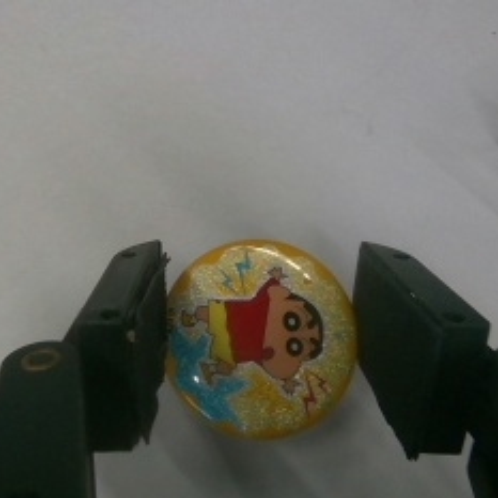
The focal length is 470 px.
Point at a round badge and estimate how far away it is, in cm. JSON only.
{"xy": [259, 308], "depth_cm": 8.8}
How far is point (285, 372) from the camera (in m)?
0.08
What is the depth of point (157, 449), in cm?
11.5
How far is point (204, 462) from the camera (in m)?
0.11
